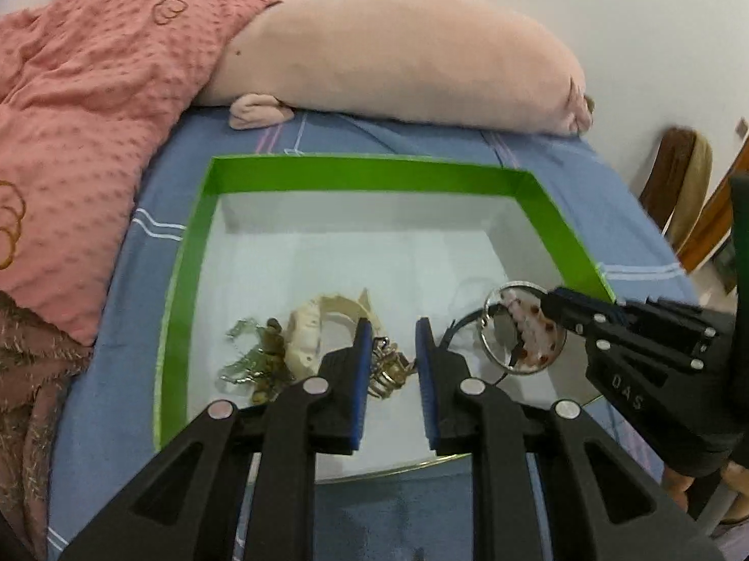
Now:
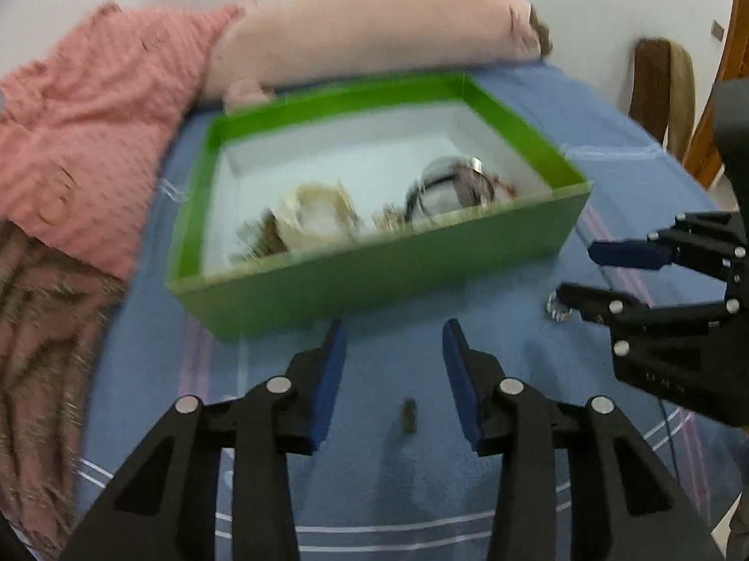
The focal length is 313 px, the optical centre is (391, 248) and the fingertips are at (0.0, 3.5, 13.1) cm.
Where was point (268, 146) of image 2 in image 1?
[278, 203]
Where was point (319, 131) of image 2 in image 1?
[345, 201]
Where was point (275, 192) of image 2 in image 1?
[278, 273]
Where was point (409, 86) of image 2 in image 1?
[460, 168]
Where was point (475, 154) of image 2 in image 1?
[514, 264]
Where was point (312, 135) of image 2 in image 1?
[335, 204]
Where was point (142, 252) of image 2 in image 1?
[104, 312]
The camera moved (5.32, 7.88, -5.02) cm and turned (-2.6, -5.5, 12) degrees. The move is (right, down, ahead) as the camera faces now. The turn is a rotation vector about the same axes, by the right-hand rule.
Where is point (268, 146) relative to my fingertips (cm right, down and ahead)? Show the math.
Same point in image 1: (278, 203)
Lens distortion: too large to triangulate
Estimated depth ≈ 29.8 cm
Right of the camera ≈ -12.9 cm
Down from the camera ≈ -10.8 cm
Offset = (right, down, depth) − fingertips = (-12.9, -10.8, 29.8) − (0.0, 3.5, 13.1) = (-12.9, -14.3, 16.7) cm
Between the fingers? no
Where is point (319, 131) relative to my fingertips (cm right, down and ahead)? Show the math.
Same point in image 1: (345, 201)
Lens distortion: too large to triangulate
Estimated depth ≈ 30.5 cm
Right of the camera ≈ -7.5 cm
Down from the camera ≈ -12.3 cm
Offset = (right, down, depth) − fingertips = (-7.5, -12.3, 30.5) − (0.0, 3.5, 13.1) = (-7.5, -15.8, 17.4) cm
Between the fingers? no
